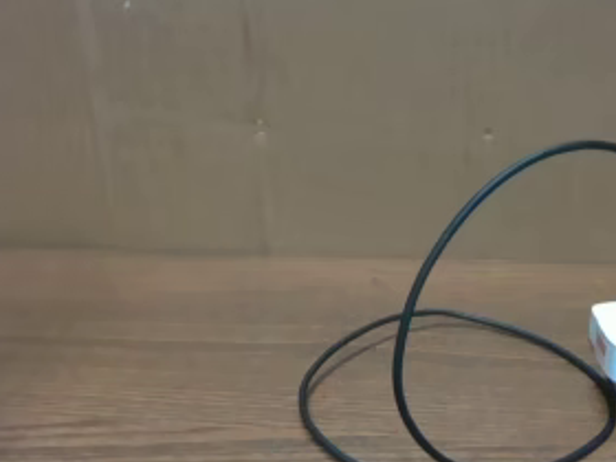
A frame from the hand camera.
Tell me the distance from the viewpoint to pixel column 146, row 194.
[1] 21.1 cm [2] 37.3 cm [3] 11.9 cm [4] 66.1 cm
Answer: 4
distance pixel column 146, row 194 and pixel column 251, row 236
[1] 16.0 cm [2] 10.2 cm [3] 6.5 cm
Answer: 2
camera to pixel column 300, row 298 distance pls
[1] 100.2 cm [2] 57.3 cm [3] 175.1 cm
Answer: 2
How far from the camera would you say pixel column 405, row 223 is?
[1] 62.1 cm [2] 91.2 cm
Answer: 1
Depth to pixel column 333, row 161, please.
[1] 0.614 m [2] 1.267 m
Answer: 1
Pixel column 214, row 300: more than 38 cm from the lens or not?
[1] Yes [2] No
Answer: 1
